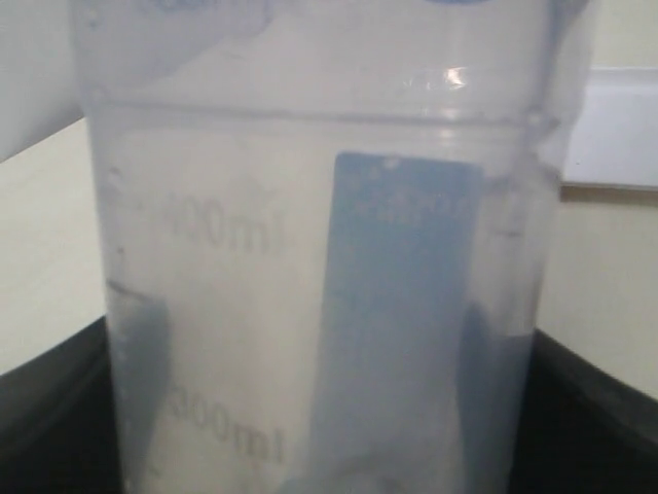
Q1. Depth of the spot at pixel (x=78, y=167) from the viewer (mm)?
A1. I'd estimate 376 mm.

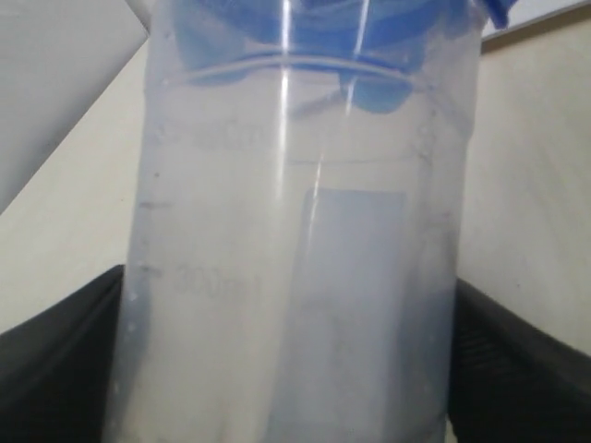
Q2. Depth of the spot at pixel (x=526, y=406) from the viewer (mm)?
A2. I'd estimate 75 mm.

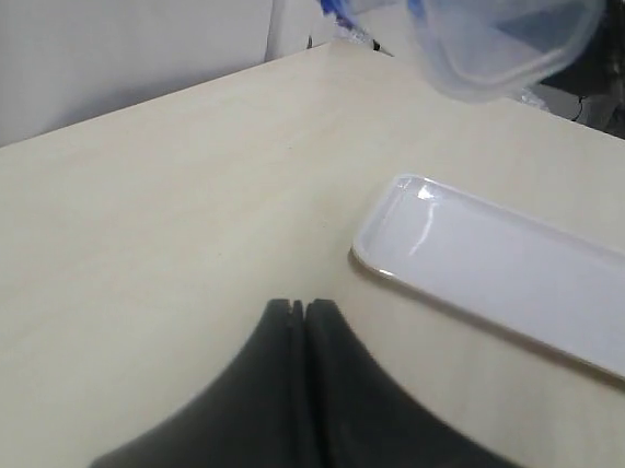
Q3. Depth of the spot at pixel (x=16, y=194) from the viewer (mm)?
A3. I'd estimate 402 mm.

